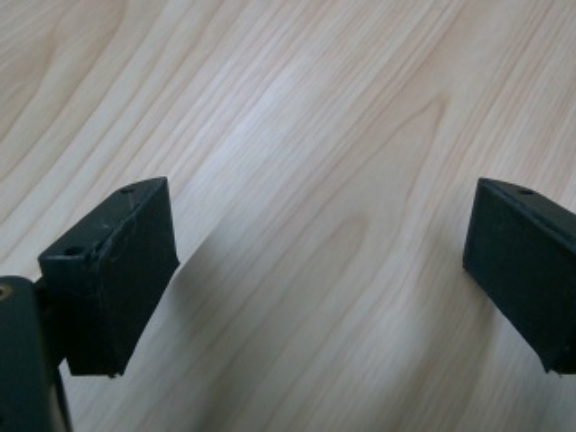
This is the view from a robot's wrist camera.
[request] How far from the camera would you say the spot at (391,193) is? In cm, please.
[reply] 11.3 cm.
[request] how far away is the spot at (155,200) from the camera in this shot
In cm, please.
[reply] It's roughly 8.7 cm from the lens.
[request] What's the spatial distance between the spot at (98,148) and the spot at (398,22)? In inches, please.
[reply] Roughly 4.3 in.
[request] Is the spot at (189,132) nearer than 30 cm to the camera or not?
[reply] yep
